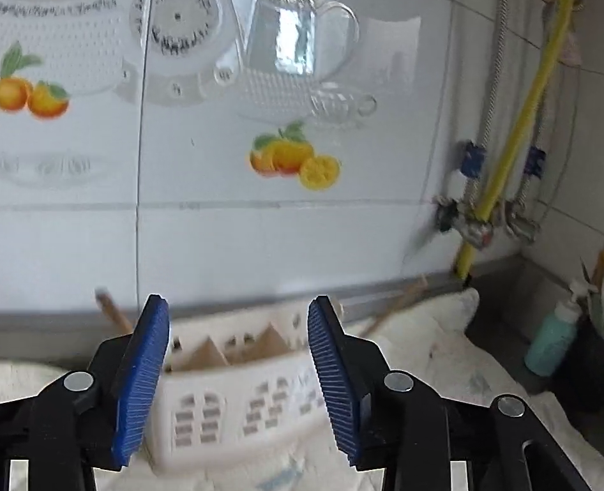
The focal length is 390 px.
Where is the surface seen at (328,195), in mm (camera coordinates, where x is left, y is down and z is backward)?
(-28, -51, -406)

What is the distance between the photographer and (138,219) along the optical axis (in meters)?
0.324

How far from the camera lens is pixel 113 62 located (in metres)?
0.256

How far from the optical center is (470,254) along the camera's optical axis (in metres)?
0.554

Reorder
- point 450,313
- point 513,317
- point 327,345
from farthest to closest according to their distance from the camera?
1. point 513,317
2. point 450,313
3. point 327,345

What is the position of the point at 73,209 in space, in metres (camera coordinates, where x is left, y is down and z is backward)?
(0.192, -0.028, -0.291)

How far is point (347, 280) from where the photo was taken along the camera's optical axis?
0.476 meters

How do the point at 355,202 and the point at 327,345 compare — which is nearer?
the point at 327,345

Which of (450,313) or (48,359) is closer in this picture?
(48,359)

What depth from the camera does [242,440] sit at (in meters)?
0.330

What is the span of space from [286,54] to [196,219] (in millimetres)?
171

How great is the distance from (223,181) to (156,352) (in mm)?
265

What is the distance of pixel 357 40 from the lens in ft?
1.127

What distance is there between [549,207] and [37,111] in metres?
0.751

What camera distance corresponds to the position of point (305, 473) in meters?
0.348

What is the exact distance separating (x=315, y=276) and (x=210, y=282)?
0.405 feet

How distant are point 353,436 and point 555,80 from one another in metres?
0.707

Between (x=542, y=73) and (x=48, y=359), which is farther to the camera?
(x=542, y=73)

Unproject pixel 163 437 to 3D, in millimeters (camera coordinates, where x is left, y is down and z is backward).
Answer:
(109, 164, -287)

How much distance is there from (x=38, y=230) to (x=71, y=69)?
141mm

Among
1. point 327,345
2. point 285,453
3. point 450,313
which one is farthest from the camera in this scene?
point 450,313

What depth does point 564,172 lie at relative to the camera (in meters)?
0.574

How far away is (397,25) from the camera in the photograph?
14.05 inches
